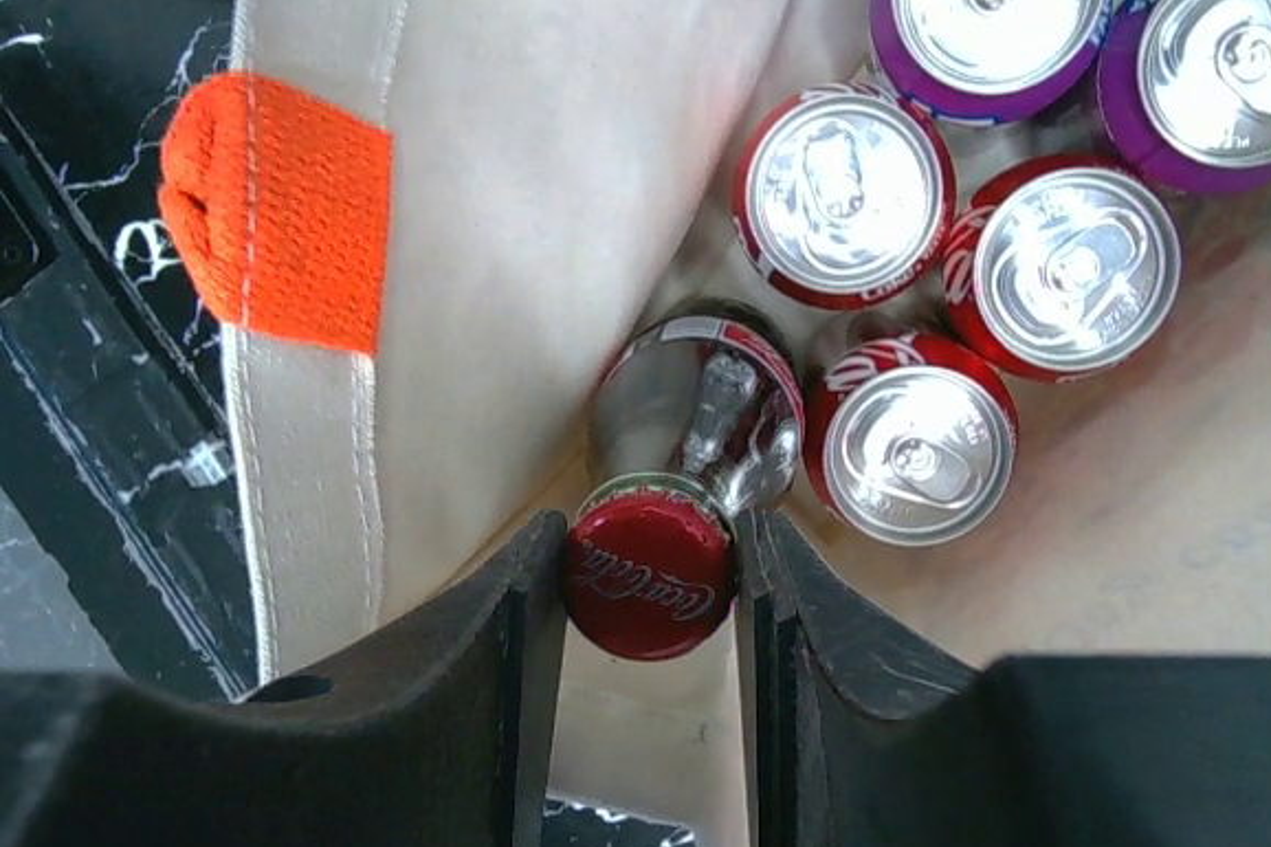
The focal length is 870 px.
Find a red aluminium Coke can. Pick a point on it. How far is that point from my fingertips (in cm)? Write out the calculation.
Where the fingertips would meet: pixel (658, 525), depth ≈ 14.9 cm
Red aluminium Coke can: pixel (1063, 256), depth ≈ 23.3 cm
Ahead = object depth - fingertip depth = 23.3 - 14.9 = 8.4 cm
Right of the fingertips ≈ 10.5 cm
Down from the fingertips ≈ -6.3 cm
Straight-line distance = √(ahead² + right² + down²) = √(8.4² + 10.5² + (-6.3)²) = 14.8 cm
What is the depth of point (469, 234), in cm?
16.7
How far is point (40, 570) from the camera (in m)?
0.452
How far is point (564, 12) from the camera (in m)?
0.184
